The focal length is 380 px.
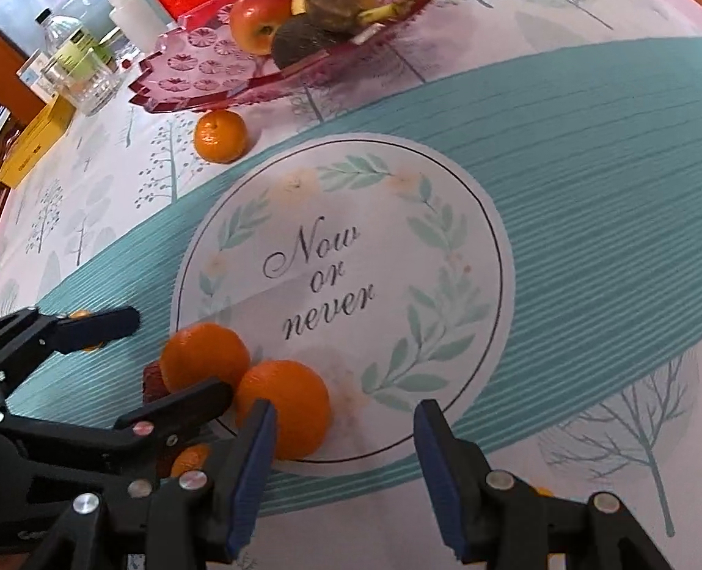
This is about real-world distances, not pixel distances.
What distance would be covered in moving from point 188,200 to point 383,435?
21.7 cm

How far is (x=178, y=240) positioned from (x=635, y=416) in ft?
0.978

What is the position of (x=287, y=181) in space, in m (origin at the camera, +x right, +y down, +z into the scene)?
(-0.041, -0.068, 0.236)

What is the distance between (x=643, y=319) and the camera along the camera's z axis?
143 mm

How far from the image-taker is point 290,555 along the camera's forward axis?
5.85 inches

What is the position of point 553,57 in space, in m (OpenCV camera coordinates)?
(0.157, -0.180, 0.220)

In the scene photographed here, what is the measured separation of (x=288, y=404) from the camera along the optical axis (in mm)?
143

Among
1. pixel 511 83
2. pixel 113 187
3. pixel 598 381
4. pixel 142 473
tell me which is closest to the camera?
pixel 142 473

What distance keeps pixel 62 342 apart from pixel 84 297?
0.470 ft

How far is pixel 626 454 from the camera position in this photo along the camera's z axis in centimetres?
12.4

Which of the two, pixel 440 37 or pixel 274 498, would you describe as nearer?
pixel 274 498

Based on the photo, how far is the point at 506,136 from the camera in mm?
204

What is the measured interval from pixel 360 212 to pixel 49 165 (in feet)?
1.804

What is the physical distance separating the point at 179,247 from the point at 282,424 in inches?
6.40

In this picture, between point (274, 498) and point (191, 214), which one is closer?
point (274, 498)

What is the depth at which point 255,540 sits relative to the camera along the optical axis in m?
0.155

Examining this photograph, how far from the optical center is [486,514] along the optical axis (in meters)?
0.063

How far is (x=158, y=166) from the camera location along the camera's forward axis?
29.5 centimetres

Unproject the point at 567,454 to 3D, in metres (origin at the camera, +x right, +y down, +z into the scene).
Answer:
(0.097, 0.074, 0.134)

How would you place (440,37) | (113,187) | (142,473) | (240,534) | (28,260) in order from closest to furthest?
1. (240,534)
2. (142,473)
3. (440,37)
4. (113,187)
5. (28,260)

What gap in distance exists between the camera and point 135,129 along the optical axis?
0.345 meters

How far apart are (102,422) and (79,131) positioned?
18.29 inches

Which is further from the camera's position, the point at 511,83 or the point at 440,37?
the point at 440,37
